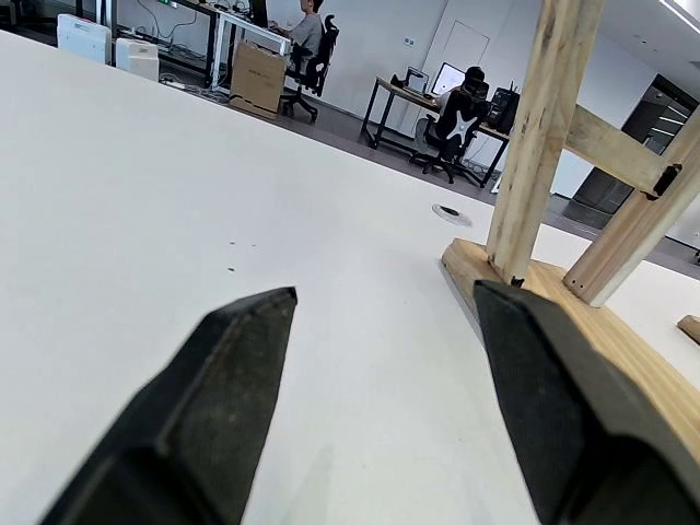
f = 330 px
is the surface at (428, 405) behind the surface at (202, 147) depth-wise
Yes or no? no
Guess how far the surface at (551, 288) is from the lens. about 30.8 centimetres
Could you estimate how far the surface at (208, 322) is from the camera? about 6.8 centimetres
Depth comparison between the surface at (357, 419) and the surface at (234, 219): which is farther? the surface at (234, 219)
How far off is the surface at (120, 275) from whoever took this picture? about 16.2 centimetres
